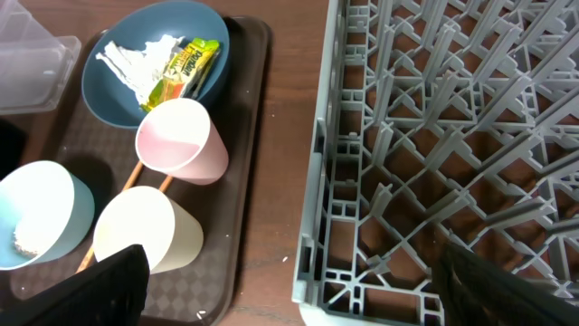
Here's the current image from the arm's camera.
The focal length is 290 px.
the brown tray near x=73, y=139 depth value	405 mm.
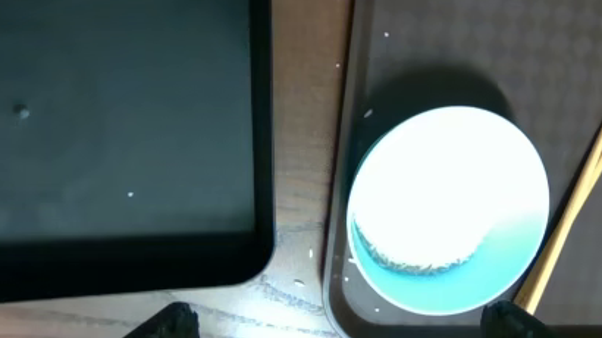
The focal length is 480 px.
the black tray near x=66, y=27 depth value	255 mm.
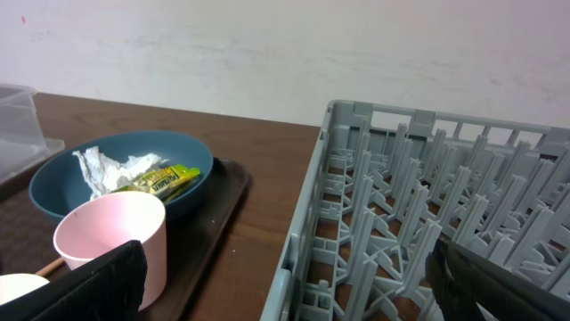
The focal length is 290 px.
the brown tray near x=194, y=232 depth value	332 mm.
